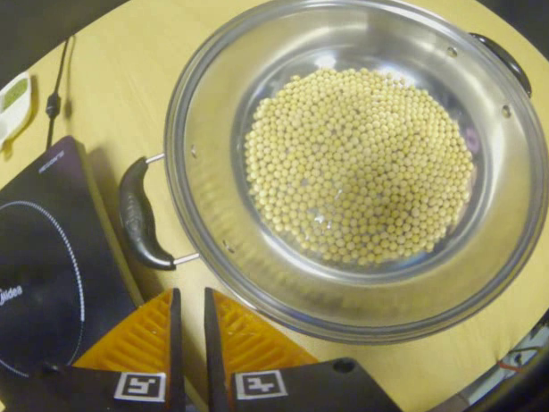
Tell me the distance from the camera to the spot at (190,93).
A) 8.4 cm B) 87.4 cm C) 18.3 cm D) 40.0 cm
C) 18.3 cm
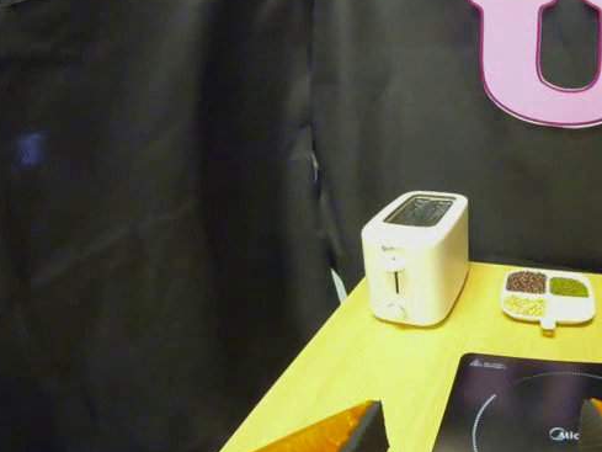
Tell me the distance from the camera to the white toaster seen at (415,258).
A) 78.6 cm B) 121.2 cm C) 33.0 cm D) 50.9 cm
D) 50.9 cm
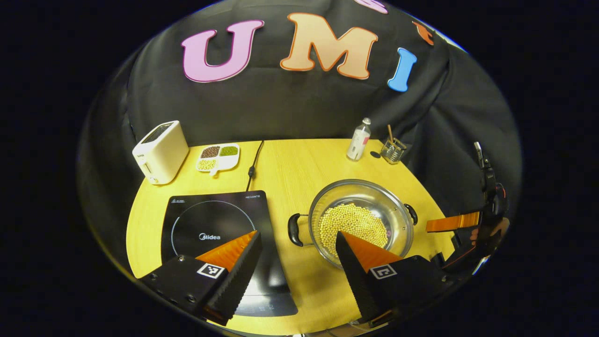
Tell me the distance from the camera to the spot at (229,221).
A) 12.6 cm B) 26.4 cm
B) 26.4 cm
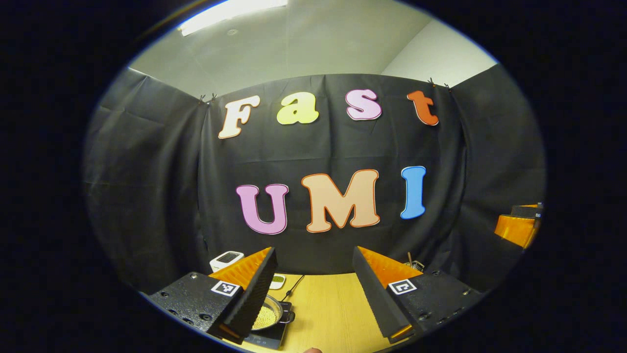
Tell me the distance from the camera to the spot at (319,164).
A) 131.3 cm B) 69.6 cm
B) 69.6 cm
